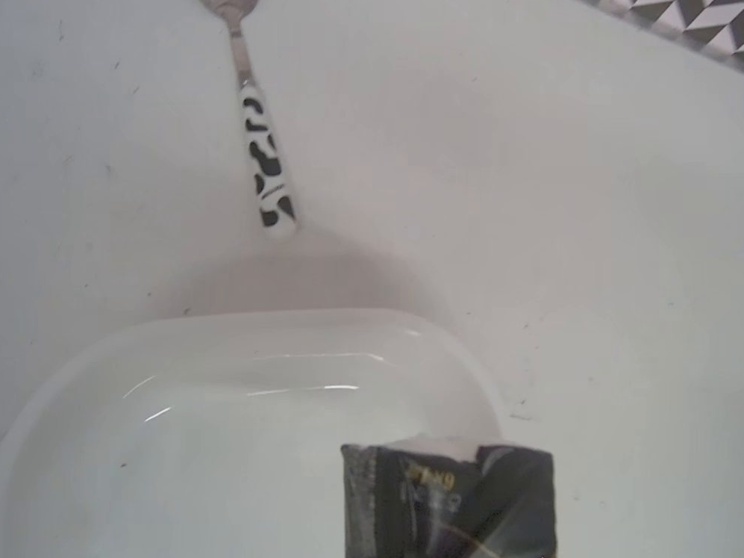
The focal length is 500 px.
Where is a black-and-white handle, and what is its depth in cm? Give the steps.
Location: (272, 185)
Endpoints: (245, 82), (284, 238)
Size in pixels = sqrt((284 - 245)^2 + (238 - 82)^2) = 161 px
Real size ≈ 8.6 cm
Distance from the camera = focal length * real size / size in pixels = 500 * 8.6 / 161 = 26.7 cm
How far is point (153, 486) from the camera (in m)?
0.207
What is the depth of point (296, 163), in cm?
27.1
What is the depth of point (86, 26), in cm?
26.4
